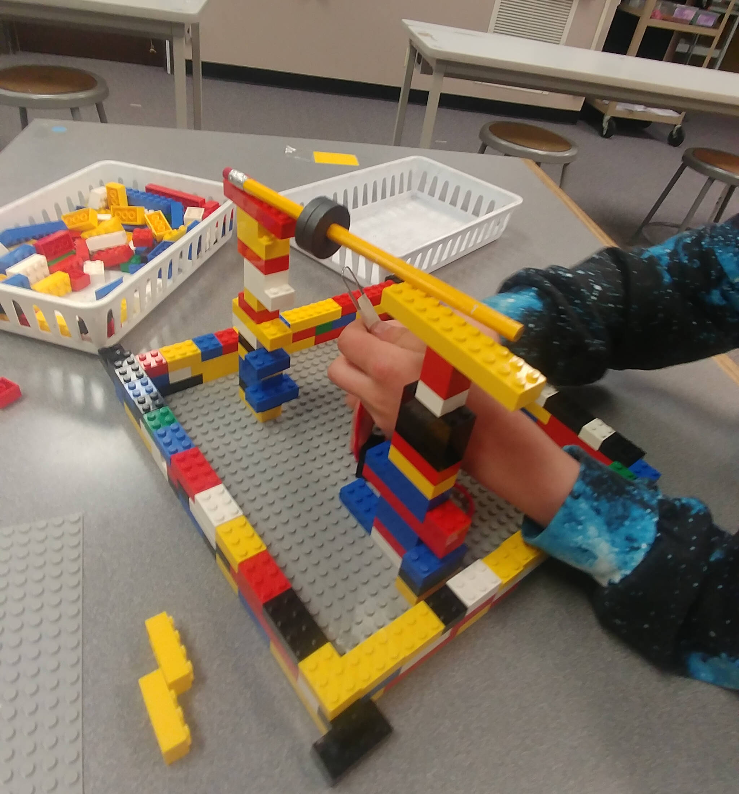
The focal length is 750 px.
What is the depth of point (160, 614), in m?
0.32
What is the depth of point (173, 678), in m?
0.29
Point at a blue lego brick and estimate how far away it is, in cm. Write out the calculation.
Pixel: (400, 482)
Endpoints: (367, 449), (428, 510)
Apparent size = sqrt((428 - 367)^2 + (510 - 449)^2) = 86 px
True size ≈ 3.7 cm
Depth = focal length * true size / apparent size = 750 * 3.7 / 86 = 32.3 cm
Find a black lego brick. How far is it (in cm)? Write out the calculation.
Pixel: (350, 739)
Endpoints: (322, 771), (378, 708)
Apparent size = sqrt((378 - 322)^2 + (771 - 708)^2) = 84 px
True size ≈ 3.2 cm
Depth = focal length * true size / apparent size = 750 * 3.2 / 84 = 28.6 cm
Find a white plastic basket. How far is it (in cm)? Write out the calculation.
Pixel: (414, 213)
Endpoints: (283, 193), (509, 213)
Apparent size = sqrt((509 - 283)^2 + (213 - 193)^2) = 227 px
True size ≈ 20.1 cm
Depth = focal length * true size / apparent size = 750 * 20.1 / 227 = 66.4 cm
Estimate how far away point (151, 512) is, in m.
0.36
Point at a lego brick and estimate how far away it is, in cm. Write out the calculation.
Pixel: (464, 347)
Endpoints: (385, 288), (534, 398)
Apparent size = sqrt((534 - 385)^2 + (398 - 288)^2) = 185 px
True size ≈ 6.4 cm
Depth = focal length * true size / apparent size = 750 * 6.4 / 185 = 25.9 cm
